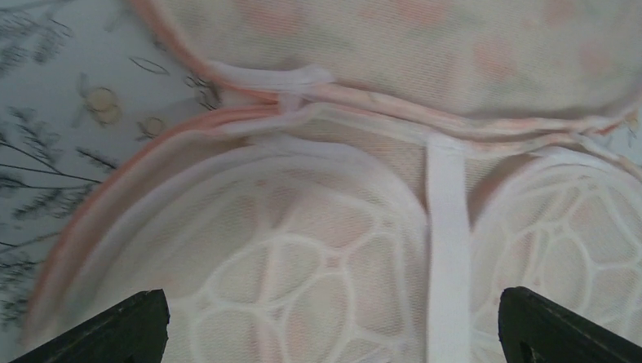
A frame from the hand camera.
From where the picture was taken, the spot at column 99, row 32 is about 12.8 cm away.
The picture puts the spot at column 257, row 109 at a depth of 14.9 cm.
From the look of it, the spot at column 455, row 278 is 19.1 cm from the camera.
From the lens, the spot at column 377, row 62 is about 16.5 cm away.
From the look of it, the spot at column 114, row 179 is 13.4 cm from the camera.
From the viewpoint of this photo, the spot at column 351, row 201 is 16.7 cm away.
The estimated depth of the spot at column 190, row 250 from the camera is 14.6 cm.
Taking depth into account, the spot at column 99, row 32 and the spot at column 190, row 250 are 8.9 cm apart.
